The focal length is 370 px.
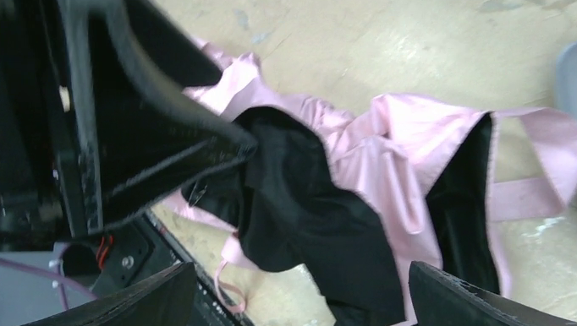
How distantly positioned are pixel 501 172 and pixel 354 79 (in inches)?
6.26

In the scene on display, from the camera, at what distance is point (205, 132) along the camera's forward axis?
0.15 m

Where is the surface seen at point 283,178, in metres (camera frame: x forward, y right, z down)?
(0.187, -0.002, 0.008)

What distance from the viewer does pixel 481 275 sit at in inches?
8.58

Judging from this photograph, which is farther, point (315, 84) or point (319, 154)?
point (315, 84)

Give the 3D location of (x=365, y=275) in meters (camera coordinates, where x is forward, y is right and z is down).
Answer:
(0.193, 0.041, 0.060)

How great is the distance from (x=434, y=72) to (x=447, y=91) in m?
0.02

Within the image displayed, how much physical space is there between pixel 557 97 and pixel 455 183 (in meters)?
0.10

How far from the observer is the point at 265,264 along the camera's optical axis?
0.898 feet

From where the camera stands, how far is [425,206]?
21.5cm

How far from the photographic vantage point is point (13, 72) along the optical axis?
3.83 inches

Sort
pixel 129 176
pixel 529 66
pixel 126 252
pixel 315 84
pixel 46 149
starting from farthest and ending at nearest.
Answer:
1. pixel 126 252
2. pixel 315 84
3. pixel 529 66
4. pixel 129 176
5. pixel 46 149

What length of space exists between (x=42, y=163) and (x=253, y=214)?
136 mm

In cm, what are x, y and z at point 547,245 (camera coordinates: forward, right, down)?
(26.0, 19.3, 6.1)

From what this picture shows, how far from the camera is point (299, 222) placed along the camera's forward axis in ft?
0.62

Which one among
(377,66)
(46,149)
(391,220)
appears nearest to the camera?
(46,149)

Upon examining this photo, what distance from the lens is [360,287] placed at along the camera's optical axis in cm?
19.4

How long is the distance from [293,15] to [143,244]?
321 mm

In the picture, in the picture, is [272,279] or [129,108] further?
[272,279]

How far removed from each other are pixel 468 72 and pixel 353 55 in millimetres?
111

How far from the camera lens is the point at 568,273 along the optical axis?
251mm

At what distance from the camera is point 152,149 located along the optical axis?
141mm

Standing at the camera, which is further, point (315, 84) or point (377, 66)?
point (315, 84)
